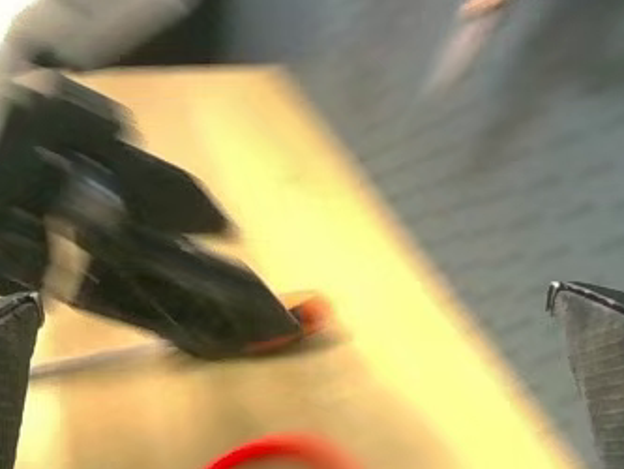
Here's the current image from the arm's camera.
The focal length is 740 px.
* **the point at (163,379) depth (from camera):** 0.361 meters
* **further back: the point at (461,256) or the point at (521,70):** the point at (461,256)
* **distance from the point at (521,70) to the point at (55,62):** 0.218 meters
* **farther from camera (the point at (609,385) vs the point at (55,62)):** the point at (55,62)
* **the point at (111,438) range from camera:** 0.326 meters
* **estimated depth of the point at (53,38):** 0.203 meters
